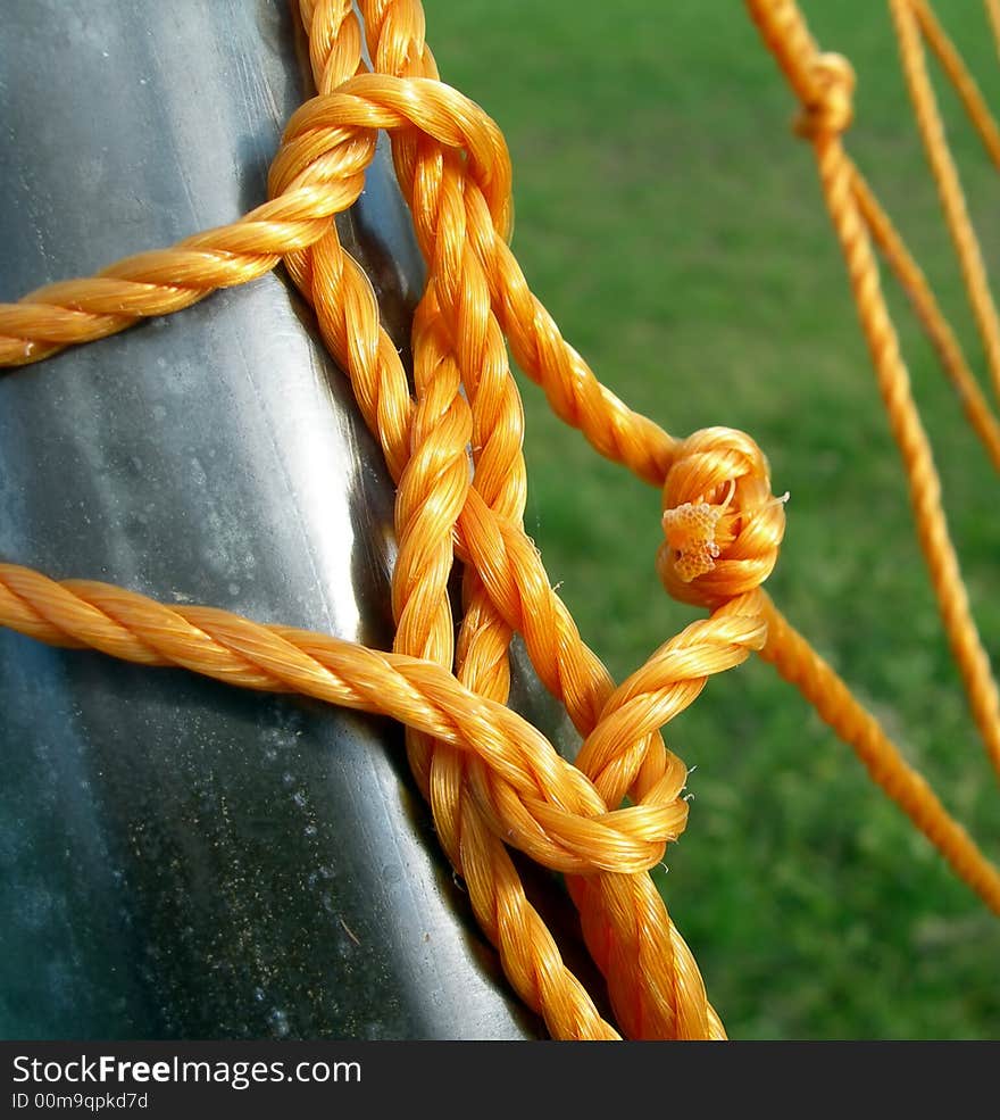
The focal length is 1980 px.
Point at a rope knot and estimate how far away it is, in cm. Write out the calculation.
Position in the image: (718, 519)
Edges: (711, 605), (727, 428)
Size in the image = √((727 - 711)² + (605 - 428)²) = 178 px
Physical size ≈ 1.7 cm
Distance = focal length · physical size / size in the image = 1980 · 1.7 / 178 = 18.9 cm
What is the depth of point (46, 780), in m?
0.177
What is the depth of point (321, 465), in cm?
18.2
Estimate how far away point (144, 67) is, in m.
0.180
